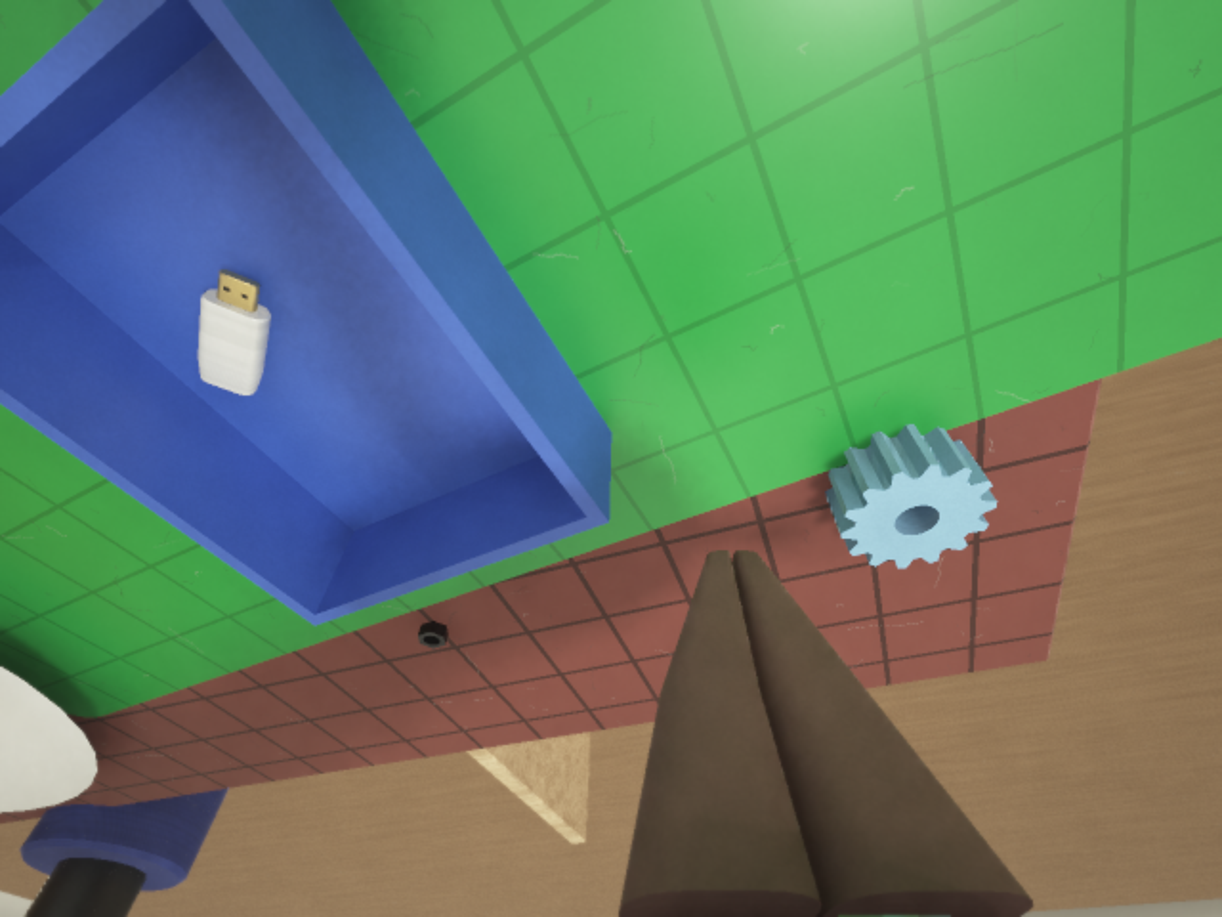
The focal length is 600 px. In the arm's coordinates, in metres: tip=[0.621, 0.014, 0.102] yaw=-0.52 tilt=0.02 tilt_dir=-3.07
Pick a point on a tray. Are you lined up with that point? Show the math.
Tray: pixel (350, 354)
Where the gripper would land: (710, 442)
Gap right in the picture ≈ -0.092 m
Gap up in the picture ≈ 0.028 m
Picture right, in the arm's axes = (cos(yaw), sin(yaw)) = (cos(-0.52), sin(-0.52)) = (0.868, -0.497)
Picture up, in the arm's axes = (-sin(yaw), cos(yaw)) = (0.497, 0.868)
Move = gap right × picture right + gap up × picture up = -0.092 × (0.868, -0.497) + 0.028 × (0.497, 0.868) = (-0.066, 0.070) m
Target = tip + move = (0.621, 0.014) + (-0.066, 0.070) = (0.555, 0.084) m
Length of the move = √((-0.066)² + 0.070²) = 0.096 m
Lined up (within 0.02 m)? 0.096 ≥ 0.02, so no
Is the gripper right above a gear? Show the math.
Gear: pixel (902, 486)
Where the gripper would land: (710, 442)
Gap right in the picture ≈ 0.048 m
Gap up in the picture ≈ 0.001 m
Picture right, in the arm's axes = (cos(yaw), sin(yaw)) = (cos(-0.52), sin(-0.52)) = (0.868, -0.497)
Picture up, in the arm's axes = (-sin(yaw), cos(yaw)) = (0.497, 0.868)
Move = gap right × picture right + gap up × picture up = 0.048 × (0.868, -0.497) + 0.001 × (0.497, 0.868) = (0.042, -0.023) m
Target = tip + move = (0.621, 0.014) + (0.042, -0.023) = (0.663, -0.009) m
Length of the move = √(0.042² + (-0.023)²) = 0.048 m
Lined up (within 0.02 m)? 0.048 ≥ 0.02, so no
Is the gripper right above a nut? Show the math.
Nut: pixel (432, 635)
Where the gripper would land: (710, 442)
Gap right in the picture ≈ -0.092 m
Gap up in the picture ≈ -0.091 m
Picture right, in the arm's axes = (cos(yaw), sin(yaw)) = (cos(-0.52), sin(-0.52)) = (0.868, -0.497)
Picture up, in the arm's axes = (-sin(yaw), cos(yaw)) = (0.497, 0.868)
Move = gap right × picture right + gap up × picture up = -0.092 × (0.868, -0.497) + (-0.091) × (0.497, 0.868) = (-0.125, -0.033) m
Target = tip + move = (0.621, 0.014) + (-0.125, -0.033) = (0.496, -0.019) m
Length of the move = √((-0.125)² + (-0.033)²) = 0.129 m
Lined up (within 0.02 m)? 0.129 ≥ 0.02, so no
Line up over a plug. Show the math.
Plug: pixel (233, 335)
Where the gripper would land: (710, 442)
Gap right in the picture ≈ -0.114 m
Gap up in the picture ≈ 0.036 m
Picture right, in the arm's axes = (cos(yaw), sin(yaw)) = (cos(-0.52), sin(-0.52)) = (0.868, -0.497)
Picture up, in the arm's axes = (-sin(yaw), cos(yaw)) = (0.497, 0.868)
Move = gap right × picture right + gap up × picture up = -0.114 × (0.868, -0.497) + 0.036 × (0.497, 0.868) = (-0.081, 0.088) m
Target = tip + move = (0.621, 0.014) + (-0.081, 0.088) = (0.540, 0.102) m
Length of the move = √((-0.081)² + 0.088²) = 0.120 m
Lined up to begin with (within 0.02 m)? 0.120 ≥ 0.02, so no
